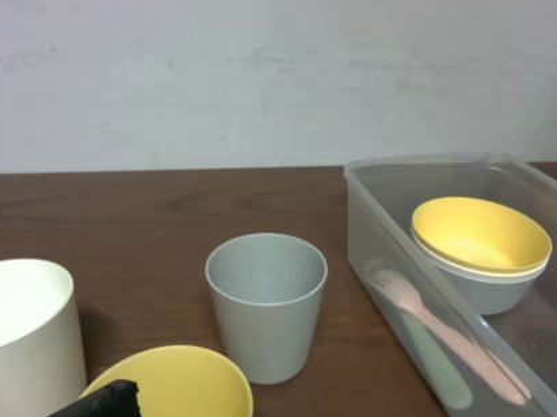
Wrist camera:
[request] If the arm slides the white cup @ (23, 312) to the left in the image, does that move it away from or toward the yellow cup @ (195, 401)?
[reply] Away from
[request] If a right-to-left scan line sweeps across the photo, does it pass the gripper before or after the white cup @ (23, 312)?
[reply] Before
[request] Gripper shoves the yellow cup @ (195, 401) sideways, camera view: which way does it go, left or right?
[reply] Left
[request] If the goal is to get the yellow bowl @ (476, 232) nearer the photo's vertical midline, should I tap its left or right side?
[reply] Right
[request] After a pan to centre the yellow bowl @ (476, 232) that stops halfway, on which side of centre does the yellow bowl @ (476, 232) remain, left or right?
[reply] Right
